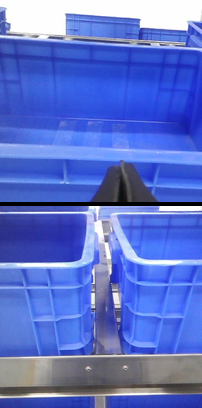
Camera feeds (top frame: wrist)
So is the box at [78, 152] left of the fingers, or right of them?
left
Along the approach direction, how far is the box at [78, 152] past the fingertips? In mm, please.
58 millimetres
